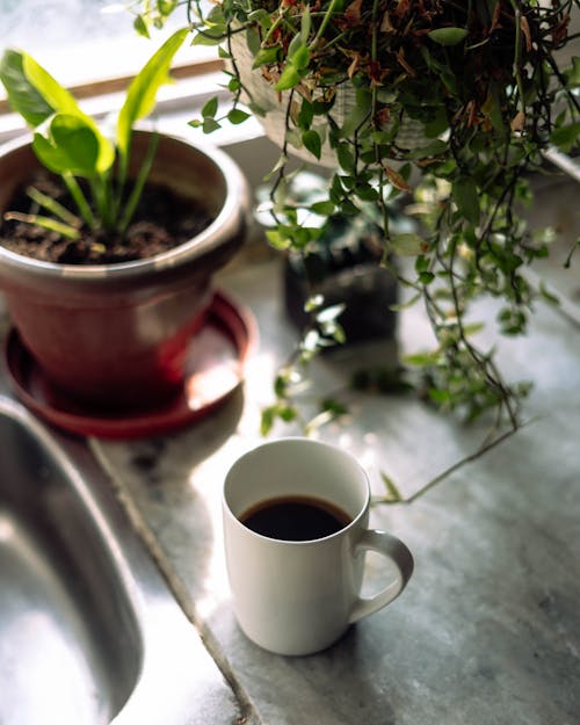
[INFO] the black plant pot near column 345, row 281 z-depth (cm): 109.4
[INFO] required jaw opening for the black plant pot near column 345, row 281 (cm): 9.0
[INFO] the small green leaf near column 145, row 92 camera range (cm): 95.2
